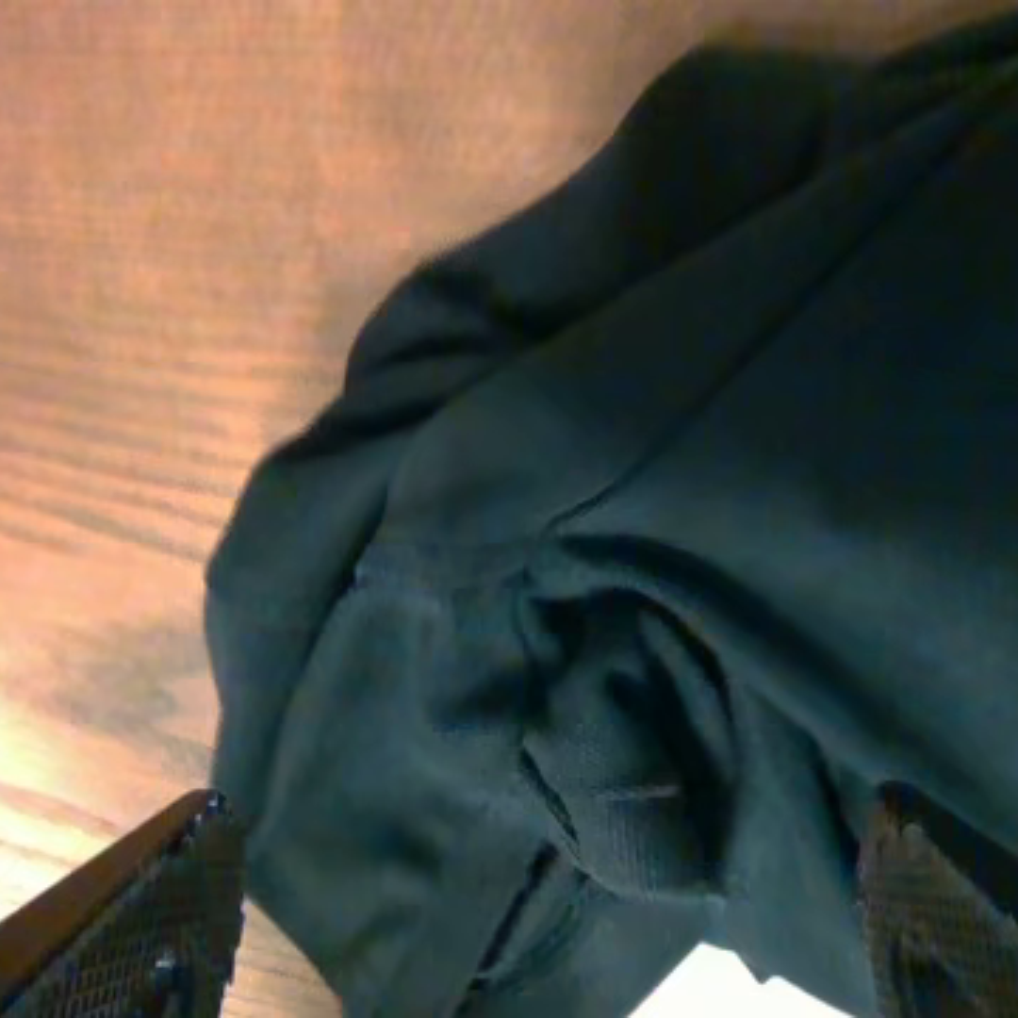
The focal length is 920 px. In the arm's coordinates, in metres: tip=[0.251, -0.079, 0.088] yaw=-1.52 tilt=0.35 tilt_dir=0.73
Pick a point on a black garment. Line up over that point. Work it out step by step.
Black garment: pixel (858, 467)
Where the gripper would land: (632, 593)
Offset right in the image ≈ 0.042 m
Offset up in the image ≈ 0.027 m
Image right, in the arm's axes = (cos(yaw), sin(yaw)) = (cos(-1.52), sin(-1.52)) = (0.051, -0.999)
Image up, in the arm's axes = (-sin(yaw), cos(yaw)) = (0.999, 0.051)
Move = offset right · image right + offset up · image up = 0.042 · (0.051, -0.999) + 0.027 · (0.999, 0.051) = (0.029, -0.041) m
New position = tip + move = (0.251, -0.079) + (0.029, -0.041) = (0.280, -0.120) m
Length of the move = √(0.029² + (-0.041)²) = 0.050 m
Lined up to begin with (within 0.02 m)? 0.050 ≥ 0.02, so no
